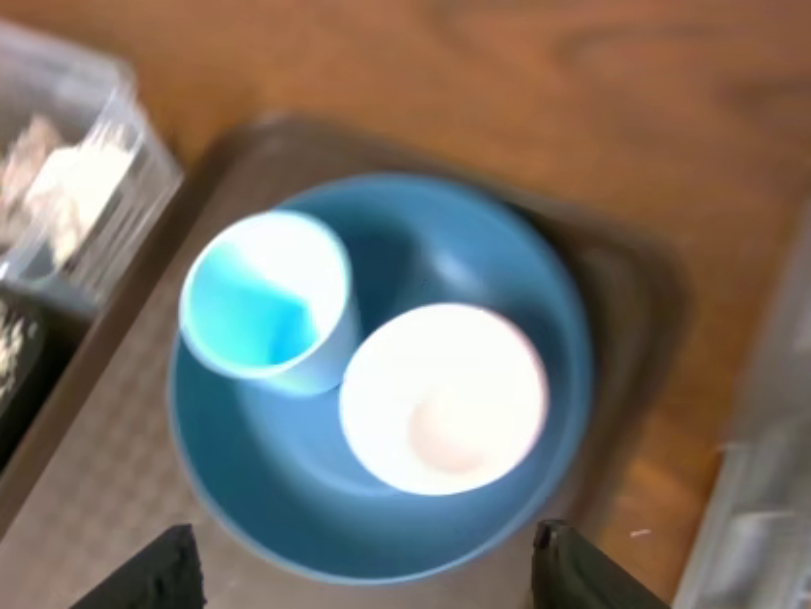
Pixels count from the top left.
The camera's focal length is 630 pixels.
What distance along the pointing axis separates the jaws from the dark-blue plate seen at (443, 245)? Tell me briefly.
Close to 10.5 inches.

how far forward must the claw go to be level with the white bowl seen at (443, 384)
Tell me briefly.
6.4 inches along the approach axis.

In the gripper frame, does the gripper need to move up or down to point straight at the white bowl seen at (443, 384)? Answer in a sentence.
Go down.

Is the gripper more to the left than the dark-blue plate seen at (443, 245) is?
Yes.

